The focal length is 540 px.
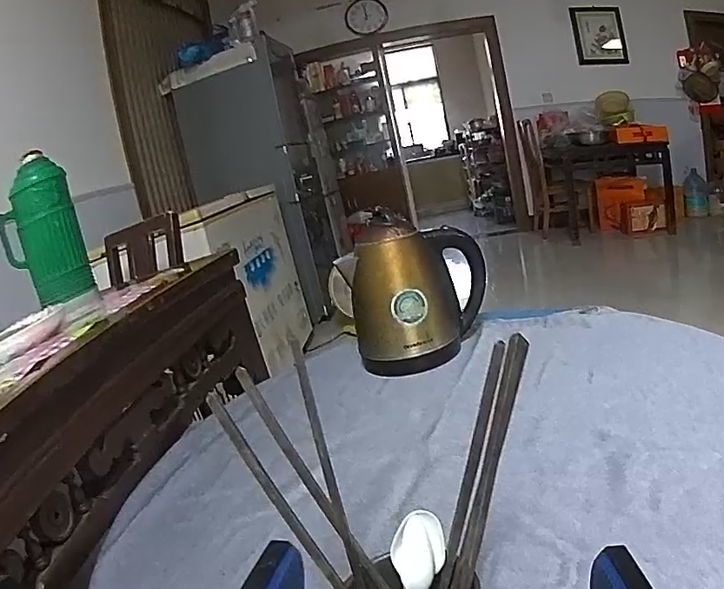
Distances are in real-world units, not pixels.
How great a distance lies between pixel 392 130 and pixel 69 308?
420.4cm

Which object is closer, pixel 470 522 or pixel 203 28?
pixel 470 522

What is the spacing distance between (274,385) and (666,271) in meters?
2.858

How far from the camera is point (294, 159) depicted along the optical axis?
10.488 ft

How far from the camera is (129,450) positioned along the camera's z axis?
2.239ft

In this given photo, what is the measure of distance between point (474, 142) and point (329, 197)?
1.768 metres

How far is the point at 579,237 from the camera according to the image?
13.181 ft

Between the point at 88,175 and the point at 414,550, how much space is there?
8.093 ft

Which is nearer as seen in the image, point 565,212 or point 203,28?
point 203,28

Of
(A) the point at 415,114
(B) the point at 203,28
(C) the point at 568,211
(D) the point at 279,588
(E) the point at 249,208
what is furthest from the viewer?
(A) the point at 415,114

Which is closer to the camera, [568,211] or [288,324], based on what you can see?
[288,324]

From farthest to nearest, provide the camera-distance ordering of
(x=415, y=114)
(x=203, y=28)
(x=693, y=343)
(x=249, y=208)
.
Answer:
(x=415, y=114), (x=203, y=28), (x=249, y=208), (x=693, y=343)

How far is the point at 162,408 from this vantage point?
0.796 meters

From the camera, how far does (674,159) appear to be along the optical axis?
4.253 meters

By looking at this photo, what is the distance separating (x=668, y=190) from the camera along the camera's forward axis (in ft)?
12.426

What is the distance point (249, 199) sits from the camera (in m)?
2.409

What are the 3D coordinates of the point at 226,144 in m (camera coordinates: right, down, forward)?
(-0.825, -0.921, 3.079)

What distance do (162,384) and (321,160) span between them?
339.2cm

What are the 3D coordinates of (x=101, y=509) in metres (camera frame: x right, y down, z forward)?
(-0.346, 0.253, 0.590)

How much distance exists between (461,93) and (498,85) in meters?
0.425

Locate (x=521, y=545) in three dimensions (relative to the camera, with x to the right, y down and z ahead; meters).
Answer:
(0.128, 0.203, 0.388)

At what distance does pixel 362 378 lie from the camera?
0.803 m

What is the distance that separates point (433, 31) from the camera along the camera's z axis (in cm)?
438.8
